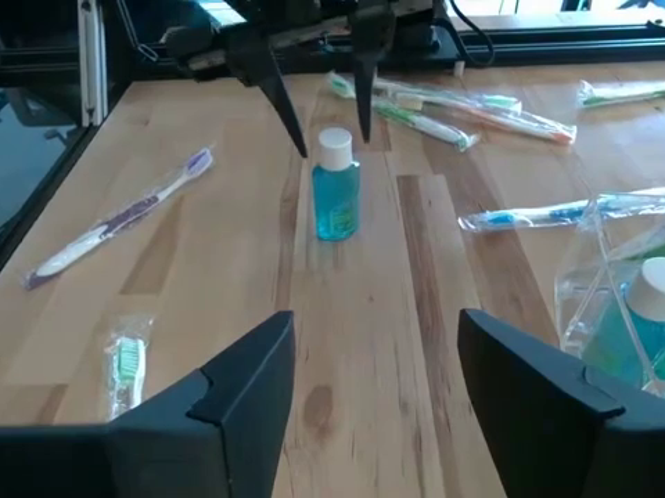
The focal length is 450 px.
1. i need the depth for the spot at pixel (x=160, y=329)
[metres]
about 0.30 metres
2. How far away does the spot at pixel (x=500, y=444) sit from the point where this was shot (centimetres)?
about 8 centimetres
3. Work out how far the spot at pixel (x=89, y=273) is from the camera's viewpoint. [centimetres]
about 34 centimetres
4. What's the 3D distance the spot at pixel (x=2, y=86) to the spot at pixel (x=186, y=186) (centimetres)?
about 37 centimetres
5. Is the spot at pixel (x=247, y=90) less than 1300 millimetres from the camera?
yep
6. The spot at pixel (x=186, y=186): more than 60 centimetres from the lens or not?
nope
